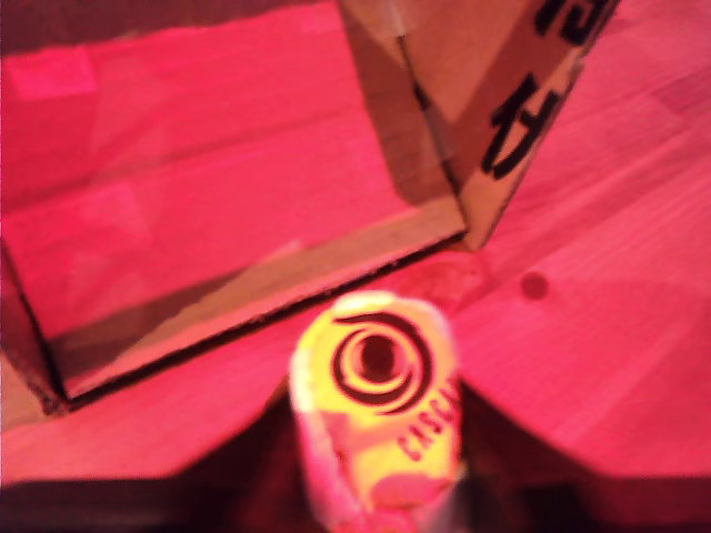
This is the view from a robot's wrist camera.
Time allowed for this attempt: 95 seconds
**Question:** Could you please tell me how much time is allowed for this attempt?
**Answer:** 95 seconds

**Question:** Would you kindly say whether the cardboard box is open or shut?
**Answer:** Open

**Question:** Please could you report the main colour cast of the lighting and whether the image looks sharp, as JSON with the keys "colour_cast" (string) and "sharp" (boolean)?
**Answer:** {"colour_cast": "pink", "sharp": false}

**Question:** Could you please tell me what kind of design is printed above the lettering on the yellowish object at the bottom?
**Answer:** A dark swirl around a dot

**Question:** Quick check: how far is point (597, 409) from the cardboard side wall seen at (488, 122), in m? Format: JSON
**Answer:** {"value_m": 0.094}

